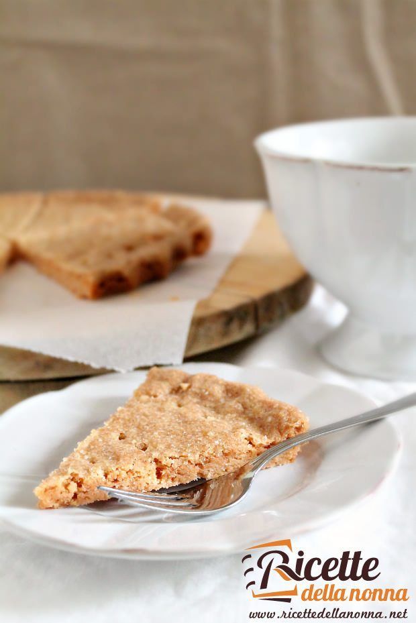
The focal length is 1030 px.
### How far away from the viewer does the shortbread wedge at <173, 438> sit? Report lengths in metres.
It's about 0.406m away.

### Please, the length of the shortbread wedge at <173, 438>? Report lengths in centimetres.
It's about 10.8cm long.

